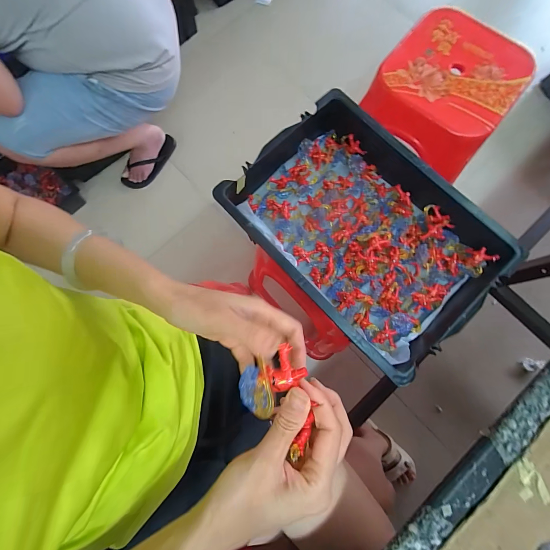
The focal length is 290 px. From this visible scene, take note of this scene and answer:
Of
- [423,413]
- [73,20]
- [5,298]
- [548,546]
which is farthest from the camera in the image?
[423,413]

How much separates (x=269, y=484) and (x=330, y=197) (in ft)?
1.592

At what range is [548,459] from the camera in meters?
0.277

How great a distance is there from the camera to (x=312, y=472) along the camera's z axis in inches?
7.69

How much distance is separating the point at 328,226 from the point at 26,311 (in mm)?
471

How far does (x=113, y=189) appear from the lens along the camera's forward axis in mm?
1240

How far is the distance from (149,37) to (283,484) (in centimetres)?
100.0

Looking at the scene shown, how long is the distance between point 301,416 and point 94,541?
280 millimetres

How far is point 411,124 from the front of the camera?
685 mm

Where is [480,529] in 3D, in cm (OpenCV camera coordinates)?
(18.9, 23.4, 26.6)

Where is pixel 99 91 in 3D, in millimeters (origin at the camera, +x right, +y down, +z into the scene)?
(-474, -496, 784)

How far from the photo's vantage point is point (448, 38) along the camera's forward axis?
68.6 cm

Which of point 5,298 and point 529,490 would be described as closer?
point 5,298

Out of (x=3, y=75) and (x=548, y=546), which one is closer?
(x=548, y=546)

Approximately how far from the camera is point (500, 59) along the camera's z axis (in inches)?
26.89

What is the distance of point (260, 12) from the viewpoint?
4.747ft

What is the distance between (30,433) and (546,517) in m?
0.432

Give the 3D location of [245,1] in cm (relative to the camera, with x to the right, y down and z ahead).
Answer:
(-14.5, -134.1, 142.1)

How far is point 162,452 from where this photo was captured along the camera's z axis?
1.022 feet

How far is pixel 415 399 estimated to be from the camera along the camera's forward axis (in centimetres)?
102.9

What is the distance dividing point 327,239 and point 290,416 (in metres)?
0.405

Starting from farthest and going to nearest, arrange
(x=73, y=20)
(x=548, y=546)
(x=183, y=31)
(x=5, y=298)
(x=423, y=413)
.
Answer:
(x=183, y=31) > (x=423, y=413) > (x=73, y=20) > (x=548, y=546) > (x=5, y=298)

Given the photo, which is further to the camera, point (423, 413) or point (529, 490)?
point (423, 413)
